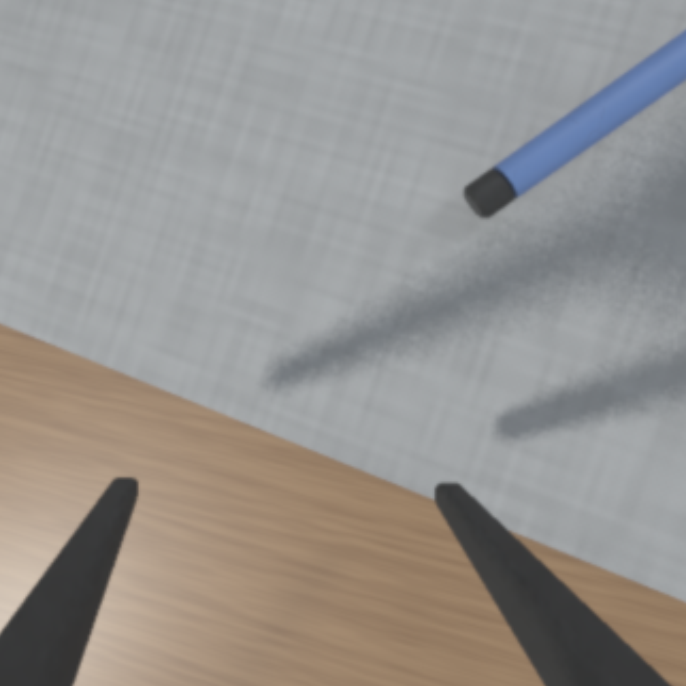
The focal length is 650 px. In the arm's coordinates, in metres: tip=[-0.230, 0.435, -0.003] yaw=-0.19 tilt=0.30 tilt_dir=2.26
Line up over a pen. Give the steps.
Pen: pixel (627, 96)
Going straight down, the gripper lands at: (305, 463)
Error right in the image: about 0.069 m
Error up in the image: about 0.084 m
Image right, in the arm's axes = (cos(yaw), sin(yaw)) = (cos(-0.19), sin(-0.19)) = (0.982, -0.189)
Image up, in the arm's axes = (-sin(yaw), cos(yaw)) = (0.189, 0.982)
Move = error right * image right + error up * image up = 0.069 * (0.982, -0.189) + 0.084 * (0.189, 0.982) = (0.084, 0.069) m
Target = tip + move = (-0.230, 0.435) + (0.084, 0.069) = (-0.146, 0.504) m
Distance to move = sqrt(0.084^2 + 0.069^2) = 0.109 m
Lined up already (within 0.02 m)? 0.109 >= 0.02, so no
